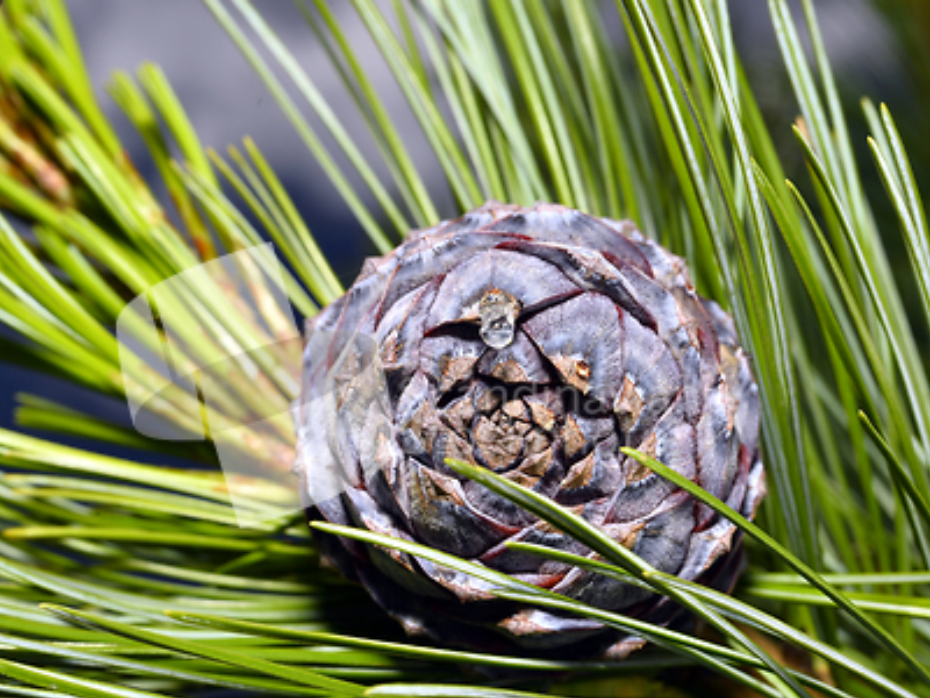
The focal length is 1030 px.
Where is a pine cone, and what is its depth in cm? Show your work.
Pixel: (531, 417)
Endpoints: (298, 408), (754, 431)
Apparent span = sqrt((754 - 298)**2 + (431 - 408)**2) = 457 px
Real span ~ 5.0 cm
Depth = focal length * real span / apparent span = 1030 * 5.0 / 457 = 11.3 cm
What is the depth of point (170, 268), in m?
0.150
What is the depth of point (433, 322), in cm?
11.3
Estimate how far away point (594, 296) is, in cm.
11.2
